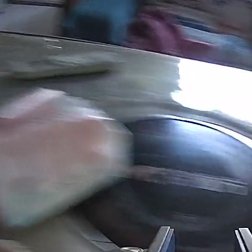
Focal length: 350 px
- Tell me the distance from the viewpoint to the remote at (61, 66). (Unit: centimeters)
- Roughly 50.0 cm from the viewpoint.
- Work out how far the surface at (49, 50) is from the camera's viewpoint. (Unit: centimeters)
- 58.0 cm or so.
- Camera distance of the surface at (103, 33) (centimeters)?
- 126.8 cm.
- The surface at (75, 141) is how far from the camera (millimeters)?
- Its depth is about 279 mm.
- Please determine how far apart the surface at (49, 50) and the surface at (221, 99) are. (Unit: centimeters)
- Roughly 29.5 cm in a straight line.
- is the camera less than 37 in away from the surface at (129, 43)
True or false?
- False.
